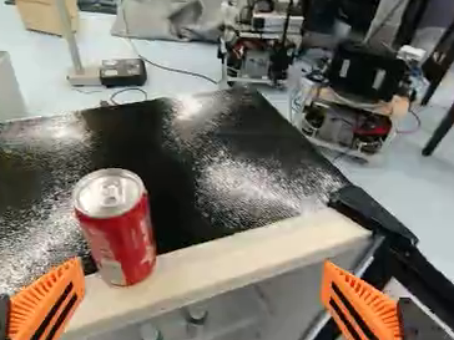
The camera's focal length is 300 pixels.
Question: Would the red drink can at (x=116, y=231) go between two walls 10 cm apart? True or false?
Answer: True

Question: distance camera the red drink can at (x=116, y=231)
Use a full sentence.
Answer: The camera's distance to the red drink can at (x=116, y=231) comes out to 23.1 cm.

